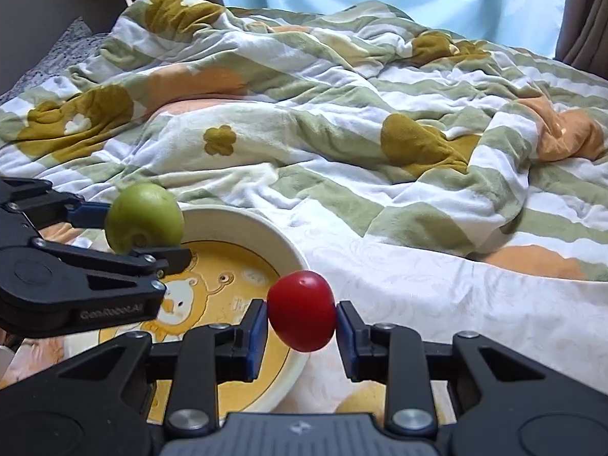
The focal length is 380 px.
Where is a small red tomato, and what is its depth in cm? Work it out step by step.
Position in the image: (301, 311)
Endpoints: (294, 272), (309, 351)
Size in pixels = sqrt((309 - 294)**2 + (351 - 272)**2) = 80 px
True size ~ 3.1 cm
Depth = focal length * true size / size in pixels = 380 * 3.1 / 80 = 14.7 cm
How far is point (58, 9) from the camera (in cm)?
99.7
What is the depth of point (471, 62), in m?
0.816
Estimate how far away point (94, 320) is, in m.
0.133
